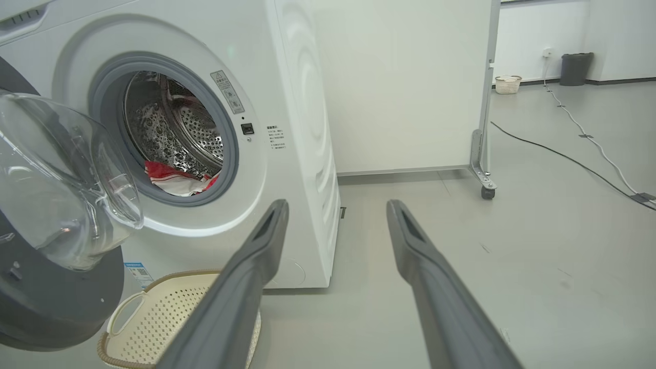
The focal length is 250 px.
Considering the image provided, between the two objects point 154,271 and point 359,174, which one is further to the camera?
point 359,174

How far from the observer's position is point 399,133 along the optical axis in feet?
3.161

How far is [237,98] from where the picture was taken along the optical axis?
1.415ft

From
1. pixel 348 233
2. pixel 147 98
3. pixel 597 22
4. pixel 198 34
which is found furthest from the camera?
pixel 597 22

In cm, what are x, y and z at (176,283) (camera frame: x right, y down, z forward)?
(-34.4, 23.2, 58.2)

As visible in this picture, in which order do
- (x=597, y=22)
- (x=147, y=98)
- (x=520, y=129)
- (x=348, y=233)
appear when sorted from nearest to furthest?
1. (x=147, y=98)
2. (x=348, y=233)
3. (x=520, y=129)
4. (x=597, y=22)

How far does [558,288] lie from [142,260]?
38.67 inches

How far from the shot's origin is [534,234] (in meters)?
0.690

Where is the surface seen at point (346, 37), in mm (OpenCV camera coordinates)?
(69, -477, 830)

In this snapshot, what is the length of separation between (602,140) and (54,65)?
1920 millimetres

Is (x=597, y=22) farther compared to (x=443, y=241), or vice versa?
(x=597, y=22)

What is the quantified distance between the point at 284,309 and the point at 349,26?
2.794ft

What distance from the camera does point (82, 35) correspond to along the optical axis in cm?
41.2

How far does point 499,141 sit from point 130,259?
5.229ft

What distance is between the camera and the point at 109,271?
0.390 meters

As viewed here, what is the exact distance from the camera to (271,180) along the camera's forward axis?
0.482m

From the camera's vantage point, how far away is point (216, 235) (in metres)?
0.560

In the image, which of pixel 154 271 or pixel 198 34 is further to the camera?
pixel 154 271

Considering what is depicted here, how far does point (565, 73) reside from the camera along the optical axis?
2.081 metres

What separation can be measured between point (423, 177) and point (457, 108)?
1.012 feet

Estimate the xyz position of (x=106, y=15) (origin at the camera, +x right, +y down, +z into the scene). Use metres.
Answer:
(-0.352, -0.270, 0.390)

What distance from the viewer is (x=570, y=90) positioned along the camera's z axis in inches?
75.62

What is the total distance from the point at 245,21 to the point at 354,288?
0.593m
